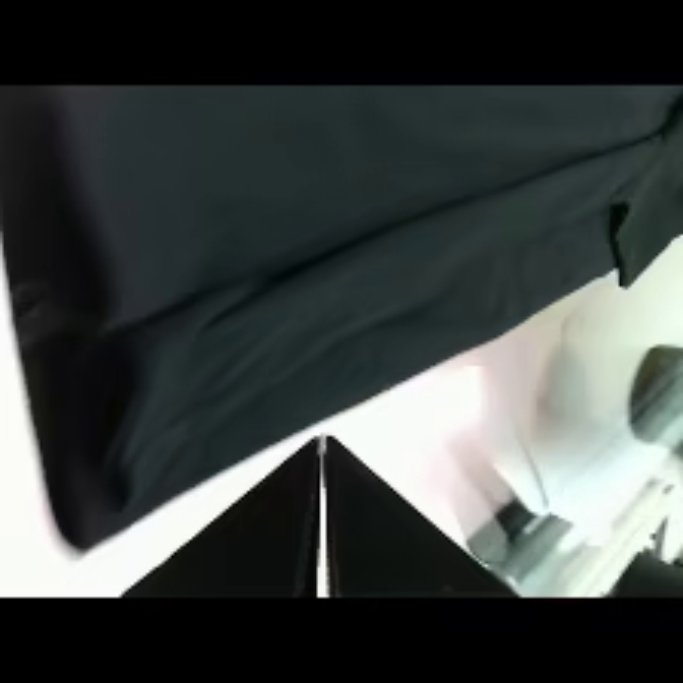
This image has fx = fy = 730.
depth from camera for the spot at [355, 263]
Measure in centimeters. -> 35.2
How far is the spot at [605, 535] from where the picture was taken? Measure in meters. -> 0.784
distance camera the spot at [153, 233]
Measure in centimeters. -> 26.9
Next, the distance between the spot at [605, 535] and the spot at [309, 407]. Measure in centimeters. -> 54.9
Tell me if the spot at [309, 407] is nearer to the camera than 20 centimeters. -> No.
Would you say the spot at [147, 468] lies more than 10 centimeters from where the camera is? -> Yes.
